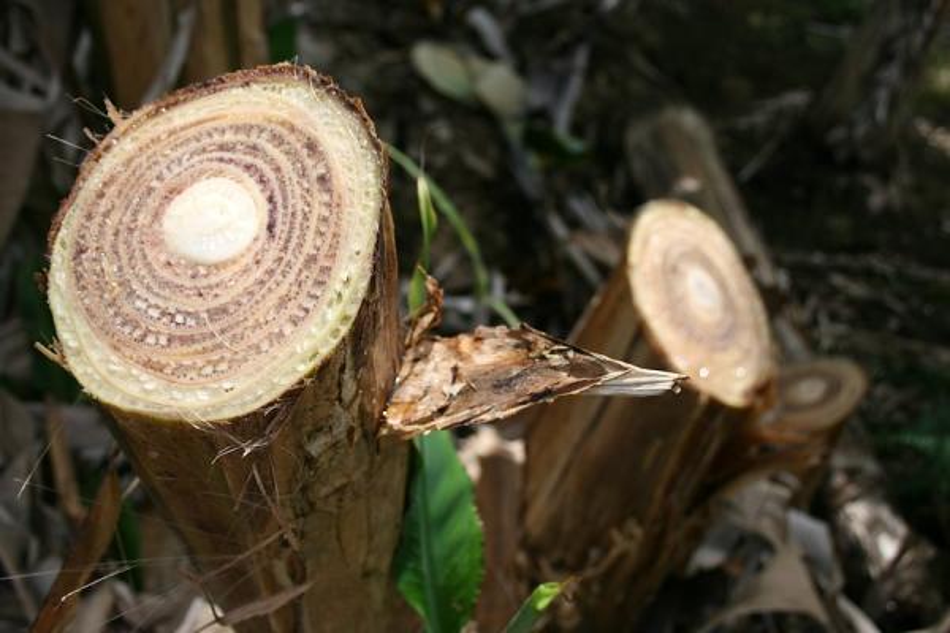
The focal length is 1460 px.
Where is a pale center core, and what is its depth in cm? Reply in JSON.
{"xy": [211, 222], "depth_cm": 55.1}
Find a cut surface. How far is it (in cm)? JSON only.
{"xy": [217, 246], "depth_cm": 54.8}
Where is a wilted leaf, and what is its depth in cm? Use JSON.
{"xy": [501, 377], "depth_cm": 59.6}
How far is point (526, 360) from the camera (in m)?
0.602
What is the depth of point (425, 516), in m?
0.684
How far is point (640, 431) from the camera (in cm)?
81.8
